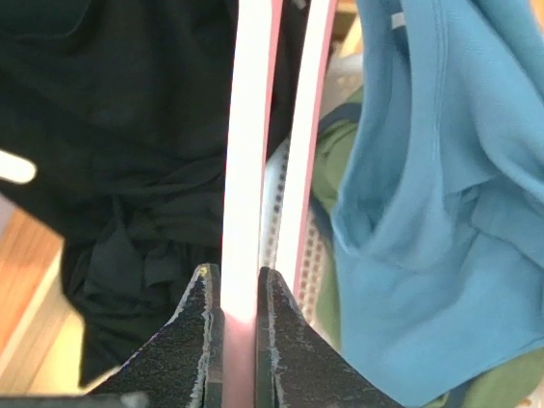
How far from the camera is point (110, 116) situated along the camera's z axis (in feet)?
1.83

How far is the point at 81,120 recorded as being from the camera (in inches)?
22.28

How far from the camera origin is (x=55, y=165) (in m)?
0.60

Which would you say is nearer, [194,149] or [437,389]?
[437,389]

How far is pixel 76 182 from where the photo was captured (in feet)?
2.01

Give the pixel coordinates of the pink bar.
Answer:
[246, 145]

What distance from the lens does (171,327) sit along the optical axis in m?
0.10

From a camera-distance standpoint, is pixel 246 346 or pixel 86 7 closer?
pixel 246 346

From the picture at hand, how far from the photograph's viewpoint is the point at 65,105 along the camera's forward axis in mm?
547

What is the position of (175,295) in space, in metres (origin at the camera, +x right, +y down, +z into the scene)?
(-0.097, 0.092, 0.622)

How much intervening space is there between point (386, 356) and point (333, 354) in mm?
415

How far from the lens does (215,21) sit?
18.04 inches

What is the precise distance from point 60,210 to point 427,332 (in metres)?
0.39

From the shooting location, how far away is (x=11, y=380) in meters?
0.66

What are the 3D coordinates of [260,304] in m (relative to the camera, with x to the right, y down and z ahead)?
(-0.002, 0.019, 0.118)

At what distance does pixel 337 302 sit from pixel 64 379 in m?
0.32

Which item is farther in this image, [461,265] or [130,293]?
[130,293]

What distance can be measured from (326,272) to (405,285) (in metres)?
0.11
